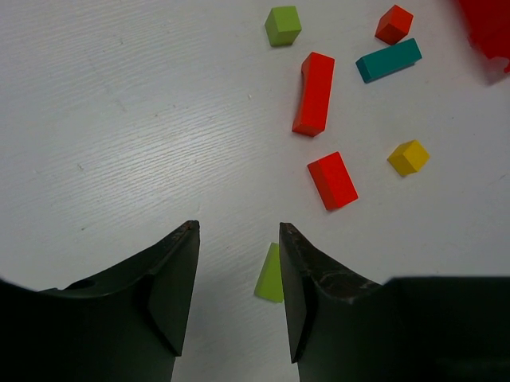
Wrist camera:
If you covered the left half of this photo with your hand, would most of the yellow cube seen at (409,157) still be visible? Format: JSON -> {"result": "yes"}
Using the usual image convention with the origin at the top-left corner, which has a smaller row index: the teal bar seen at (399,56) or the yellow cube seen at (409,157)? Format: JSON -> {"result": "the teal bar"}
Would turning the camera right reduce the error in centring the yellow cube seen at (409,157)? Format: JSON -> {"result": "yes"}
